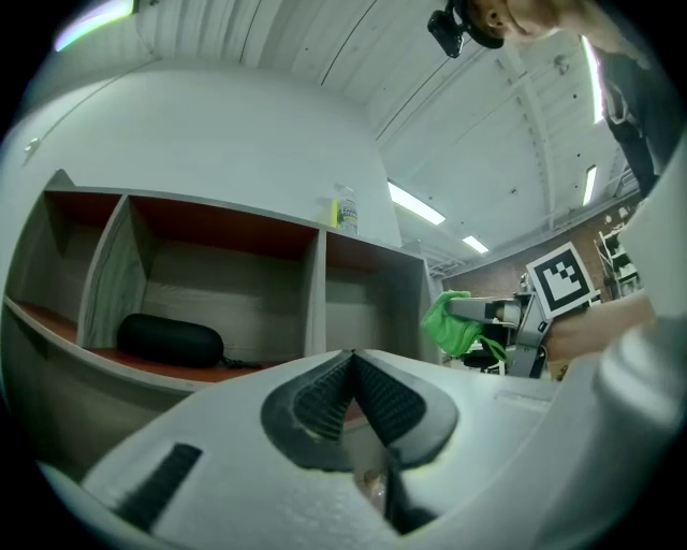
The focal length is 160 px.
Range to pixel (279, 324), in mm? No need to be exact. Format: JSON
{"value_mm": 284}

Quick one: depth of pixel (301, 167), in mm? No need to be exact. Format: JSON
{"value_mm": 434}

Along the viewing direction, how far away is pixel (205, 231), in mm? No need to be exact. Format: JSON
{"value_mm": 214}

